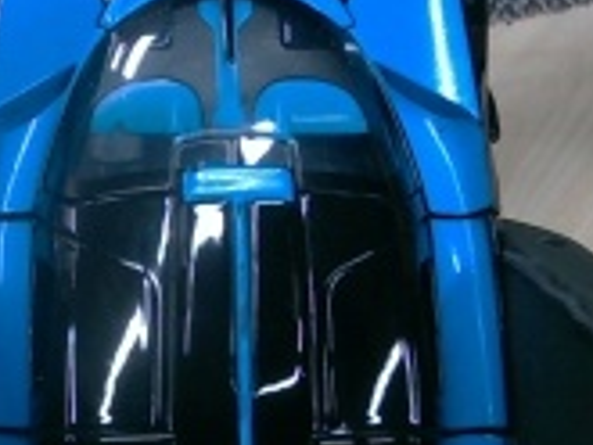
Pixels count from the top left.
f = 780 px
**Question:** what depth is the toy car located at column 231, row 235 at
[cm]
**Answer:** 8.0

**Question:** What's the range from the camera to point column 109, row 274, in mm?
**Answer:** 81

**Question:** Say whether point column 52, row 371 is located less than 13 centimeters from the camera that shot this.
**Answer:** Yes

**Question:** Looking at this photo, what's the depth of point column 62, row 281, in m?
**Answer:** 0.081

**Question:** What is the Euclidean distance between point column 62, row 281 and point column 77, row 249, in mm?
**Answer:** 4

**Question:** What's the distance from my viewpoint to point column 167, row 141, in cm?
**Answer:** 8.2

